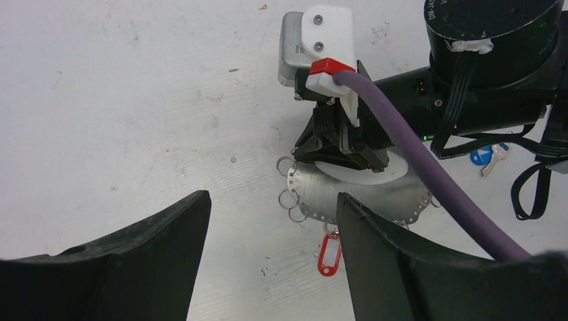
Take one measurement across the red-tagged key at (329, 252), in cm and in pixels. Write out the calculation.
True size: about 4.8 cm
Edge pixels: (325, 276), (334, 233)
Size in the image = sqrt((334 - 325)^2 + (276 - 233)^2) = 44 px
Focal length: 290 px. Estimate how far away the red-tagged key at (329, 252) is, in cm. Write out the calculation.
Depth = focal length * true size / size in the image = 290 * 4.8 / 44 = 31.6 cm
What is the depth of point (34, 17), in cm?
34.6
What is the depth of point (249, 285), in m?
0.317
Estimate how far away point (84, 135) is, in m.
0.329
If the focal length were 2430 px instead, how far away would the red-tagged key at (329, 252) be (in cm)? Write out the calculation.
Depth = focal length * true size / size in the image = 2430 * 4.8 / 44 = 265.1 cm
